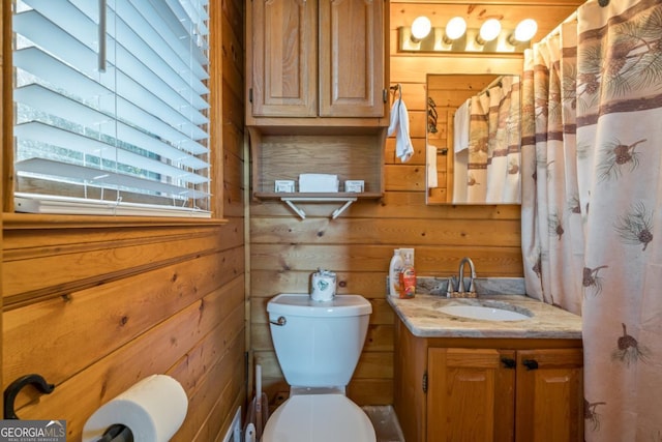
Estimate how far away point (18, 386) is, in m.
0.409
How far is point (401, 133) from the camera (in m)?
1.402
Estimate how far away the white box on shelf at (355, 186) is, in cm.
152.4
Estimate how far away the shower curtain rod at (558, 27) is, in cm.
131.3
